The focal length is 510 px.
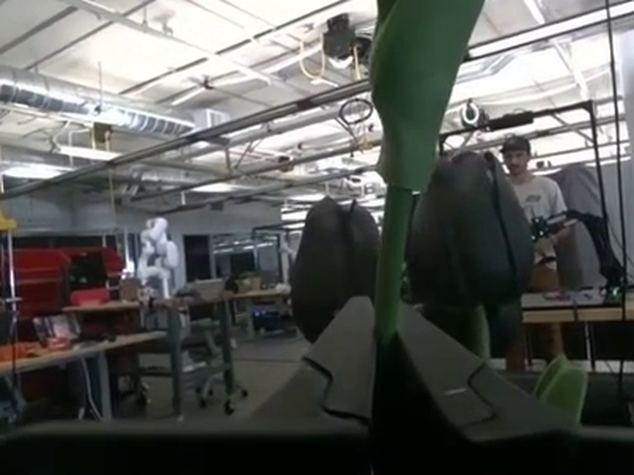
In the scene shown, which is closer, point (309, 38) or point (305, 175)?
point (309, 38)

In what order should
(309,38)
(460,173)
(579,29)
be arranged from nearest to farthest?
(460,173)
(579,29)
(309,38)

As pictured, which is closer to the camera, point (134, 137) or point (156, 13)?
point (156, 13)

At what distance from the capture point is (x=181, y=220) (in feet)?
17.607

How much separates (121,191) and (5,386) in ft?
8.078

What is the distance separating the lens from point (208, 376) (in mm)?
3938

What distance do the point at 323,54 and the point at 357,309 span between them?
492.8cm

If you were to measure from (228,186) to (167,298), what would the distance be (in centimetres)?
209.4

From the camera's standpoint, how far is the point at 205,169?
5428 millimetres

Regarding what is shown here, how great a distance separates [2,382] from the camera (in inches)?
129.30

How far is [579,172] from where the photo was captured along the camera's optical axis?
352.6 cm

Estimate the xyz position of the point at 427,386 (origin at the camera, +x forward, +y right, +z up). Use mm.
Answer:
(70, 15, -20)

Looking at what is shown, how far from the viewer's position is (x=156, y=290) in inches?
141.20

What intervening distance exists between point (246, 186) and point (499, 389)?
548.5 centimetres

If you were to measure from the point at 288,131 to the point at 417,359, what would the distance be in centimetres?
546.4

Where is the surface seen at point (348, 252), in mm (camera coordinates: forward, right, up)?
(149, 9, -4)

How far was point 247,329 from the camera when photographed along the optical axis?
20.813ft

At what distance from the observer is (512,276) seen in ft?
0.440

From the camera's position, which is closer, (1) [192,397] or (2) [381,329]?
(2) [381,329]

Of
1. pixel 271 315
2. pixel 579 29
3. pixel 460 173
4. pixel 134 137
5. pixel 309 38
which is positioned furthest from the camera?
pixel 271 315

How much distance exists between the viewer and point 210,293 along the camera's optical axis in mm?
3873

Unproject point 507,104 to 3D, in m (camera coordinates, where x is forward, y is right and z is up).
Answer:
(4.875, 1.860, 1.298)

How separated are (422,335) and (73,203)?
563.9cm
